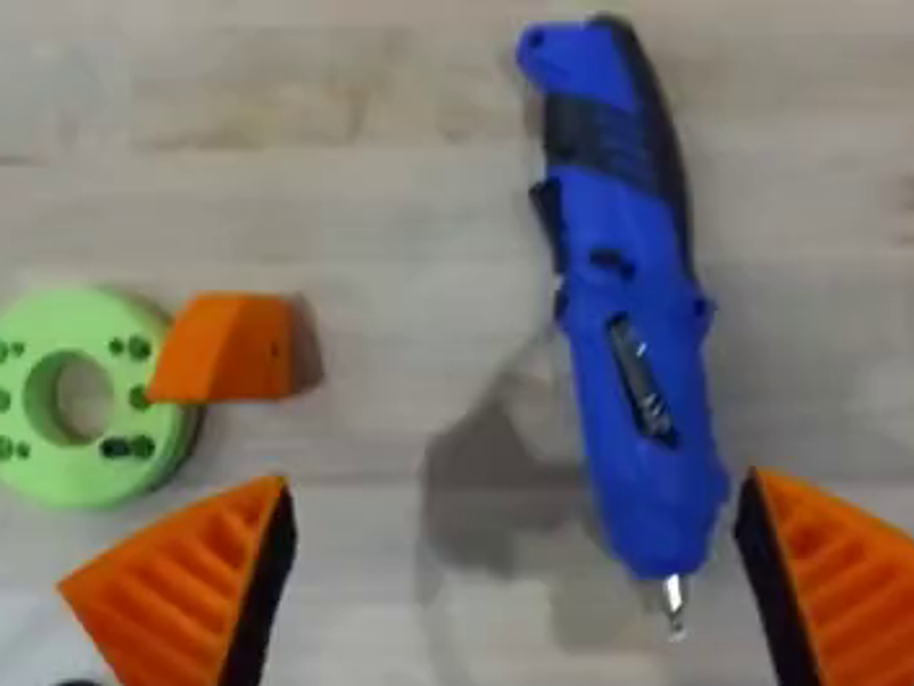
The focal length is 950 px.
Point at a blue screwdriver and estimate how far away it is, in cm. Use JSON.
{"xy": [609, 195], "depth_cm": 32.8}
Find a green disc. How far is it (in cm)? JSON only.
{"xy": [86, 324], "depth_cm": 36.5}
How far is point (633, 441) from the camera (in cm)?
32.7
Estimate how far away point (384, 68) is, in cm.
37.0
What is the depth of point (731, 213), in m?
0.362
